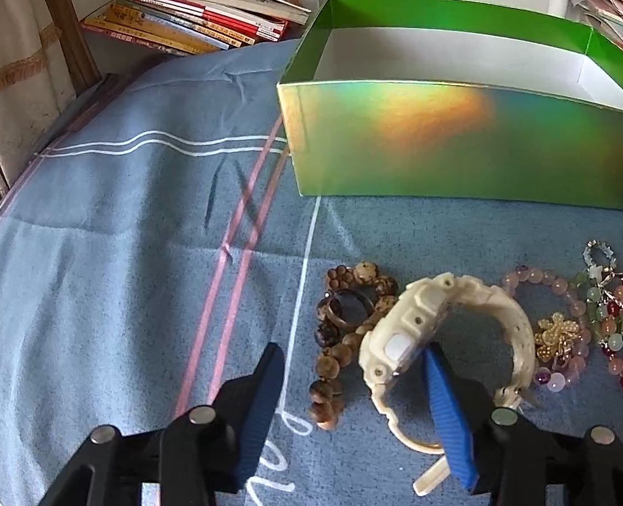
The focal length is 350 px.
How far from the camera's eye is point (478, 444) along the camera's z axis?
0.06 meters

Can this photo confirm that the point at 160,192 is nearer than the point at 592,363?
No

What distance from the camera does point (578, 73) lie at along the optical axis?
0.25m

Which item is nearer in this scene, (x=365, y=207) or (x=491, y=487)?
(x=491, y=487)

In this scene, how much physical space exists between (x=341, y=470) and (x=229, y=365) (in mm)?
66

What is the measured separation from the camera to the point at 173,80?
359 mm

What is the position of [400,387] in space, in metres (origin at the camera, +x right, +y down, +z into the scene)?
(0.035, 0.054, 0.128)

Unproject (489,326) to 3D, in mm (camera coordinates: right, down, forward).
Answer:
(78, 33, 136)

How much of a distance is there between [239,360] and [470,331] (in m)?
0.10

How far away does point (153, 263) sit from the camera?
0.611 feet

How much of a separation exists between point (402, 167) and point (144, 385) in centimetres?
16.9

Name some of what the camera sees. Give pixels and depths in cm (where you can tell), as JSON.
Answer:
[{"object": "brown bead bracelet", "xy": [334, 337]}, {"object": "cream white watch", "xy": [424, 332], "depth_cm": 10.5}, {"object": "blue cloth among bead bracelets", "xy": [610, 321]}]

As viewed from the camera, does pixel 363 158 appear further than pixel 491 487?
Yes

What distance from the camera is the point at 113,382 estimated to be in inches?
5.74

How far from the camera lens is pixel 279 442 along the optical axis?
122 mm

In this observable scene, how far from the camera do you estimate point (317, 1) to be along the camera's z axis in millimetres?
389

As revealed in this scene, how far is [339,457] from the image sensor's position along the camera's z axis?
0.377 ft

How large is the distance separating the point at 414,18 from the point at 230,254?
0.886 ft
